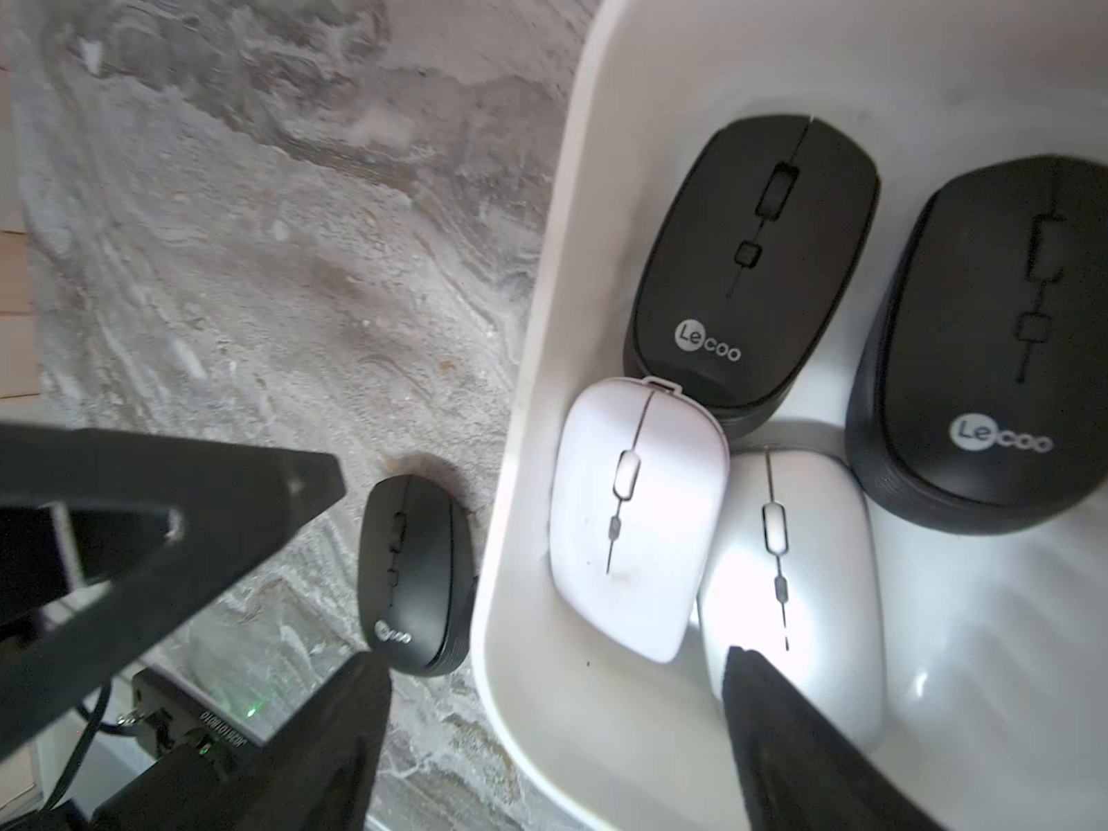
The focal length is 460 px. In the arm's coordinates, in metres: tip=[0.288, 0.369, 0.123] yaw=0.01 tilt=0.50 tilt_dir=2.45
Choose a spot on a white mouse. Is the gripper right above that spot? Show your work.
White mouse: at (633, 517)
Where the gripper would land: (639, 544)
Error right in the image ≈ -0.002 m
Error up in the image ≈ 0.009 m
Image right, in the arm's axes = (cos(yaw), sin(yaw)) = (cos(0.01), sin(0.01)) = (1.000, 0.010)
Image up, in the arm's axes = (-sin(yaw), cos(yaw)) = (-0.010, 1.000)
Move = error right × image right + error up × image up = -0.002 × (1.000, 0.010) + 0.009 × (-0.010, 1.000) = (-0.002, 0.009) m
Target = tip + move = (0.288, 0.369) + (-0.002, 0.009) = (0.286, 0.378) m
Length of the move = √((-0.002)² + 0.009²) = 0.009 m
Lined up (within 0.02 m)? 0.009 < 0.02, so yes
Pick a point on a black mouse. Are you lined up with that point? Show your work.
Black mouse: at (414, 575)
Where the gripper would land: (639, 544)
Error right in the image ≈ -0.108 m
Error up in the image ≈ -0.039 m
Image right, in the arm's axes = (cos(yaw), sin(yaw)) = (cos(0.01), sin(0.01)) = (1.000, 0.010)
Image up, in the arm's axes = (-sin(yaw), cos(yaw)) = (-0.010, 1.000)
Move = error right × image right + error up × image up = -0.108 × (1.000, 0.010) + (-0.039) × (-0.010, 1.000) = (-0.108, -0.040) m
Target = tip + move = (0.288, 0.369) + (-0.108, -0.040) = (0.180, 0.329) m
Length of the move = √((-0.108)² + (-0.040)²) = 0.115 m
Lined up (within 0.02 m)? 0.115 ≥ 0.02, so no
